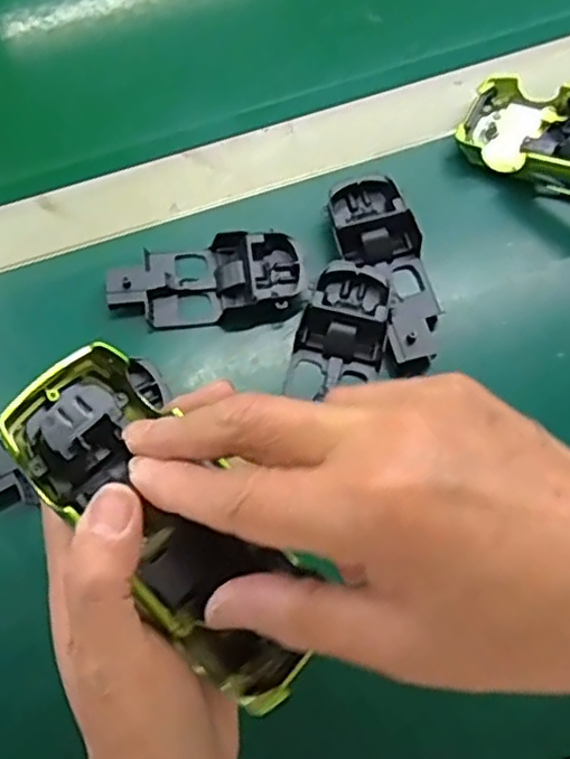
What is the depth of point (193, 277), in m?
0.369
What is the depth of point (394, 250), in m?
0.365
